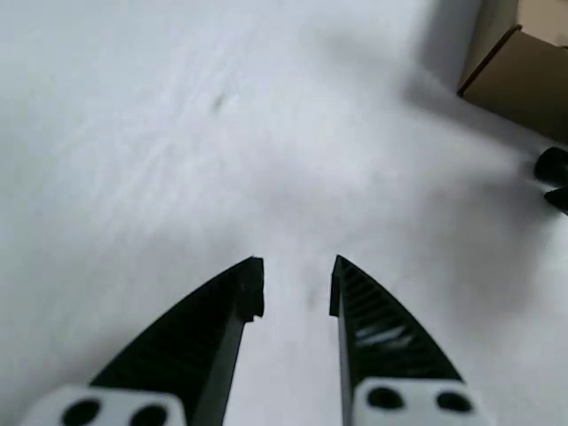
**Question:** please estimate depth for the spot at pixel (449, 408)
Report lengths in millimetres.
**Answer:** 73 mm

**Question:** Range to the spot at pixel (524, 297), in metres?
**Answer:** 0.188 m

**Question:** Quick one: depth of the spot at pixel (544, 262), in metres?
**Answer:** 0.198 m

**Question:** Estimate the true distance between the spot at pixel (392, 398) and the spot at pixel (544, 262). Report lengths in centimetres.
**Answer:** 16.4 cm

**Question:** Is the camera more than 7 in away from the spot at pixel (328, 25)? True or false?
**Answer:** true

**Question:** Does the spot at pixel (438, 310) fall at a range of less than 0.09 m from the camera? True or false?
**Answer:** false

